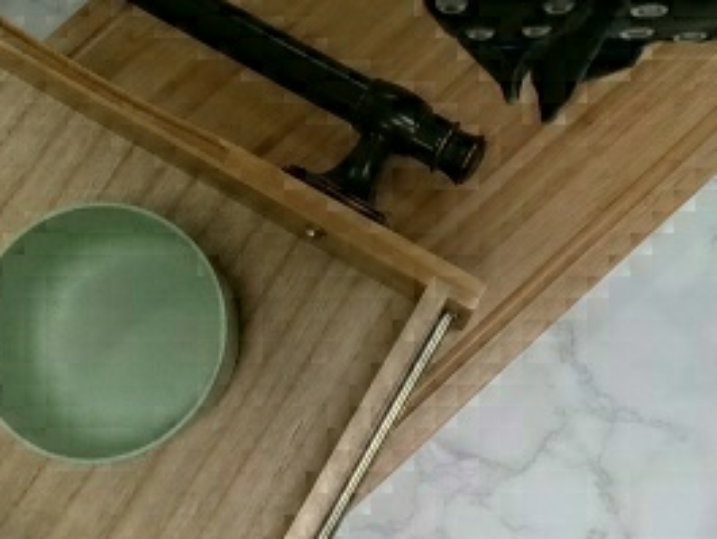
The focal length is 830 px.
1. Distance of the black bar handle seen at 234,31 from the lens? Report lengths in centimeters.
Approx. 36.8 centimeters
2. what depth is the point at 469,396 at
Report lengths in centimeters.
Approx. 41.7 centimeters
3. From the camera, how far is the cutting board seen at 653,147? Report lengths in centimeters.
Approx. 42.6 centimeters
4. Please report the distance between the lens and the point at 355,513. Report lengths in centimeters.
Approx. 42.8 centimeters
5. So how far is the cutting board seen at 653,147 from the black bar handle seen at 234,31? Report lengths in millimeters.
Approx. 219 millimeters
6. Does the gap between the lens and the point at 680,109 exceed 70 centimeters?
No
